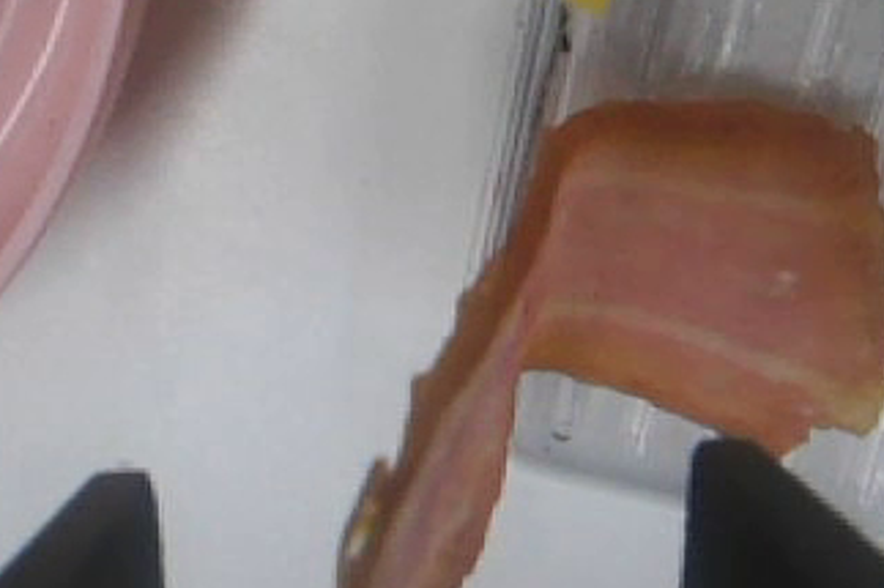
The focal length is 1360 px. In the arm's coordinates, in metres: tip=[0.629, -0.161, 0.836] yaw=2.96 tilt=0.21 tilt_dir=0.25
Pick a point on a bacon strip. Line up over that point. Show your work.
Bacon strip: at (691, 263)
Where the gripper would land: (400, 546)
Gap right in the picture ≈ 0.028 m
Gap up in the picture ≈ -0.007 m (measured parallel to the ground, though from here the point appears above the landing spot)
Picture right, in the arm's axes = (cos(yaw), sin(yaw)) = (cos(2.96), sin(2.96)) = (-0.984, 0.181)
Picture up, in the arm's axes = (-sin(yaw), cos(yaw)) = (-0.181, -0.984)
Move = gap right * picture right + gap up * picture up = 0.028 * (-0.984, 0.181) + (-0.007) * (-0.181, -0.984) = (-0.026, 0.012) m
New position = tip + move = (0.629, -0.161) + (-0.026, 0.012) = (0.603, -0.149) m
Length of the move = sqrt((-0.026)^2 + 0.012^2) = 0.029 m
Lined up already (within 0.02 m)? 0.029 >= 0.02, so no
